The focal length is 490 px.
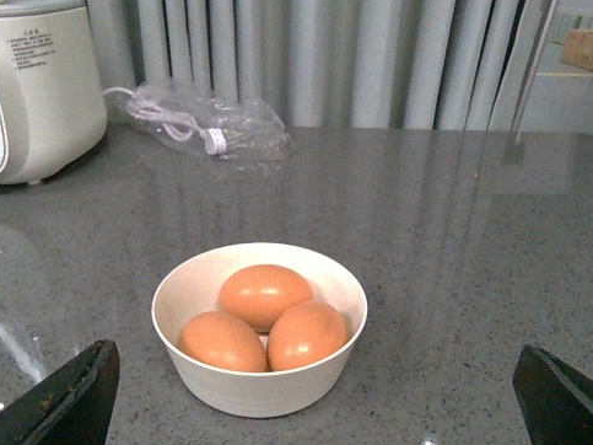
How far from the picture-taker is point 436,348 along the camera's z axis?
0.311 meters

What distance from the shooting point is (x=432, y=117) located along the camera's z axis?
746 millimetres

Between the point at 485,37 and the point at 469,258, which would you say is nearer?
the point at 469,258

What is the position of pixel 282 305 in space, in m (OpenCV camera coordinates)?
(-0.008, 0.049, 0.287)

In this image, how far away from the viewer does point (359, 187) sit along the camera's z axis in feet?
1.766

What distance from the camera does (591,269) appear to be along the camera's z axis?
40.2cm

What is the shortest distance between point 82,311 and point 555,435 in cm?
31.2

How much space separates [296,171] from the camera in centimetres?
57.3

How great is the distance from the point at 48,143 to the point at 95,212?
0.092m

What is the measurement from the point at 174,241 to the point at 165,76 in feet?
1.180

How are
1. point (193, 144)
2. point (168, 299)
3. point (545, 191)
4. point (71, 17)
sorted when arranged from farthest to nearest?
1. point (193, 144)
2. point (545, 191)
3. point (71, 17)
4. point (168, 299)

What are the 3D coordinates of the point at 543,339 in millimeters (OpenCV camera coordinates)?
(161, 77, 323)

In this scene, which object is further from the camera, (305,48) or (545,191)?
(305,48)

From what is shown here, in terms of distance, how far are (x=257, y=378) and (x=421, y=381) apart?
0.113 meters

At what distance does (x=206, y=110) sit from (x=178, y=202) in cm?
19.7

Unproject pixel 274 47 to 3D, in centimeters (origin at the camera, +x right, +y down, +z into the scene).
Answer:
(-3.2, -24.6, 70.0)

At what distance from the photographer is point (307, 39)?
687 mm

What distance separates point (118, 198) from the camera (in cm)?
49.4

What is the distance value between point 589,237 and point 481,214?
0.093 metres

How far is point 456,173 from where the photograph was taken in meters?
0.582

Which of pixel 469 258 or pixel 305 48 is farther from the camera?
pixel 305 48

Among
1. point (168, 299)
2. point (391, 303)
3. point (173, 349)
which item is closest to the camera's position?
point (173, 349)

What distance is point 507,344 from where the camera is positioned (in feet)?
1.041
